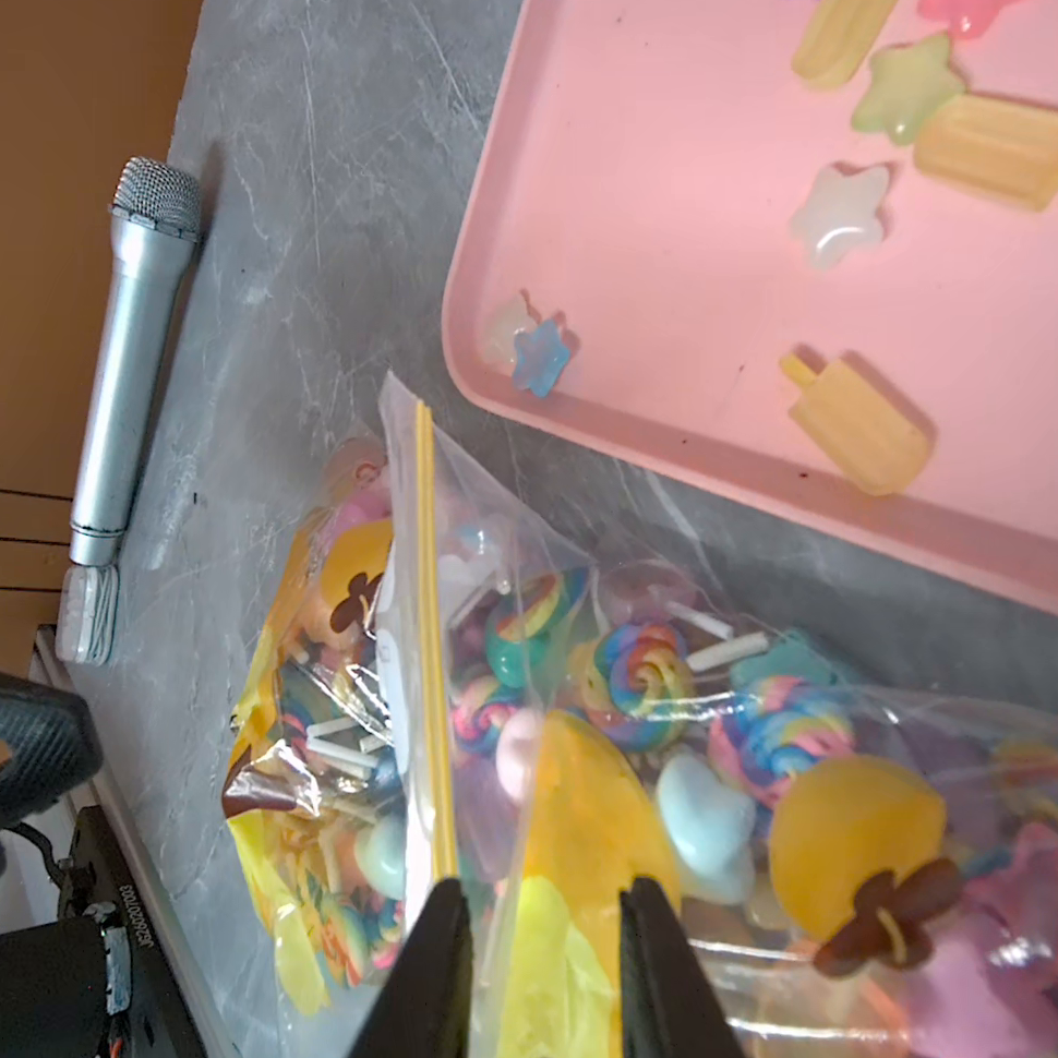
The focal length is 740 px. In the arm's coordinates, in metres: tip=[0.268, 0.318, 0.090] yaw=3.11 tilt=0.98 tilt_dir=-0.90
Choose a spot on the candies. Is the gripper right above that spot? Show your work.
Candies: pixel (642, 671)
Going straight down, the gripper lands at: (721, 863)
Error right in the image ≈ -0.022 m
Error up in the image ≈ 0.030 m
Image right, in the arm's axes = (cos(yaw), sin(yaw)) = (cos(3.11), sin(3.11)) = (-1.000, 0.032)
Image up, in the arm's axes = (-sin(yaw), cos(yaw)) = (-0.032, -1.000)
Move = error right × image right + error up × image up = -0.022 × (-1.000, 0.032) + 0.030 × (-0.032, -1.000) = (0.021, -0.031) m
Goal = tip + move = (0.268, 0.318) + (0.021, -0.031) = (0.289, 0.287) m
Length of the move = √(0.021² + (-0.031)²) = 0.037 m
Lined up (within 0.02 m)? 0.037 ≥ 0.02, so no
